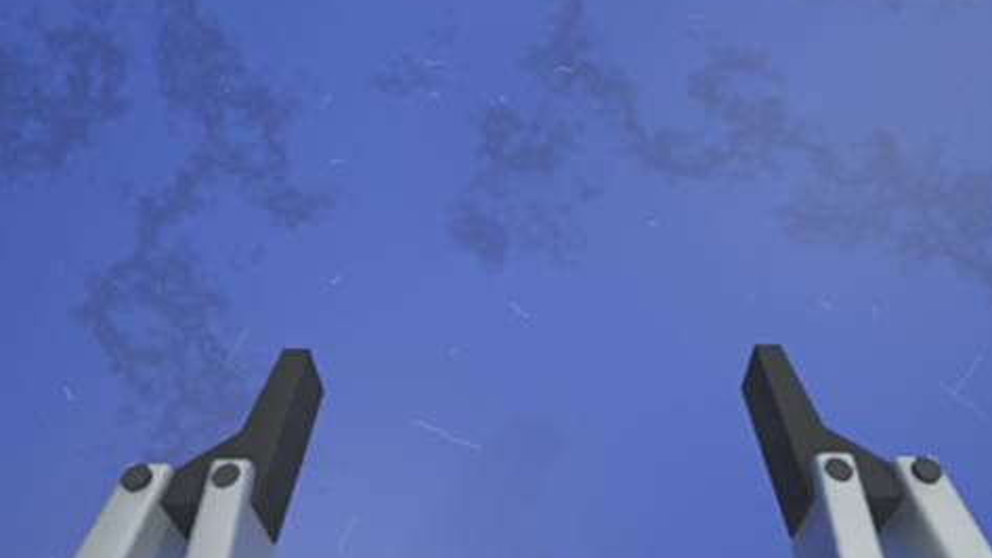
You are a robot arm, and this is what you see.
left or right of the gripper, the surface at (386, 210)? Left.
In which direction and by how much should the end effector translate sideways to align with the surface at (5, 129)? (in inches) Left 6.4 in.
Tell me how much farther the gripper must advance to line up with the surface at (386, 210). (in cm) 6.2 cm.
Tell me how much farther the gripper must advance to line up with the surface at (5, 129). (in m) 0.088 m.
